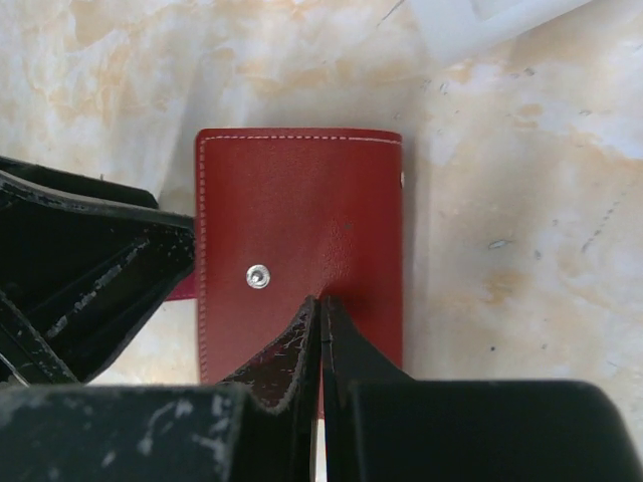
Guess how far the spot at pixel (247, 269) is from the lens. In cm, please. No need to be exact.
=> 16
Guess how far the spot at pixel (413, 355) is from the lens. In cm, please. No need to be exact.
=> 16
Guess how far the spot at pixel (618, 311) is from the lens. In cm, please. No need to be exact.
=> 13
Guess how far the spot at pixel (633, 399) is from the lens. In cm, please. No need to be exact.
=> 13
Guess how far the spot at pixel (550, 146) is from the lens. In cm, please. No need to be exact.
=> 14
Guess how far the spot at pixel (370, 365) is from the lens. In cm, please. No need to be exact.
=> 9
